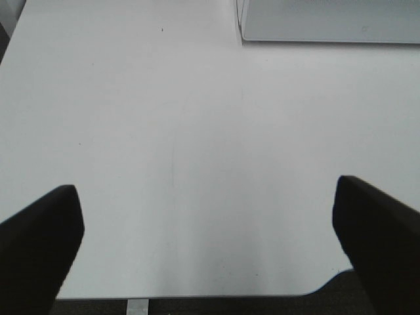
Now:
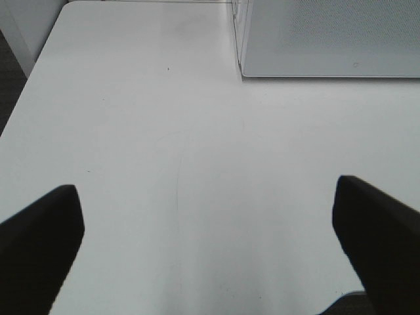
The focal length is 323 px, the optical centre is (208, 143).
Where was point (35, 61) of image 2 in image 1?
[16, 19]
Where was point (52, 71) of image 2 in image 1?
[35, 32]
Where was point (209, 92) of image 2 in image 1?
[206, 58]
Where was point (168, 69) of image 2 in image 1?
[162, 30]
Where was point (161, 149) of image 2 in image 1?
[155, 120]
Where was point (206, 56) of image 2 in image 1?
[203, 16]
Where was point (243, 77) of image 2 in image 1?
[243, 41]
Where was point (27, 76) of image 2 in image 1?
[9, 35]
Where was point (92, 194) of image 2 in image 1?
[83, 168]
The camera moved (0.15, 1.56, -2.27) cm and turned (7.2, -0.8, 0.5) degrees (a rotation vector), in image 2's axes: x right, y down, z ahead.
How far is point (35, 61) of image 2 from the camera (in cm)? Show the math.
Same point in image 1: (16, 19)
Lens distortion: small
With the camera's turn undone = (16, 19) rotated by (-7.2, 0.8, -0.5) degrees = (28, 66)
Parallax in x = 28 − 35 = -7 px, too small to triangulate
Depth by eye ≈ 57.9 cm
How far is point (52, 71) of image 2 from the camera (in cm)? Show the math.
Same point in image 1: (35, 32)
Lens distortion: small
With the camera's turn undone = (35, 32) rotated by (-7.2, 0.8, -0.5) degrees = (46, 78)
Parallax in y = 78 − 71 = 7 px, too small to triangulate
Depth by eye ≈ 55.9 cm
